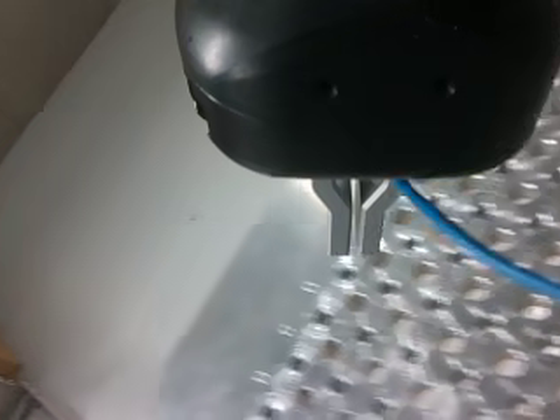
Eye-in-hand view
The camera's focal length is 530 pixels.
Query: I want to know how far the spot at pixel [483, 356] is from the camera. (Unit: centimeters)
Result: around 16.8 cm
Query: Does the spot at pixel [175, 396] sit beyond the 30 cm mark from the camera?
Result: nope
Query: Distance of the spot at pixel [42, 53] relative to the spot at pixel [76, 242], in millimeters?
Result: around 1026 mm
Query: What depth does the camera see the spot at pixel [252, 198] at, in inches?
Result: around 51.0 in
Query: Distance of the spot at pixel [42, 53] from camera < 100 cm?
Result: nope
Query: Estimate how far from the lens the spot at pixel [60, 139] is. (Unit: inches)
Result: around 79.2 in
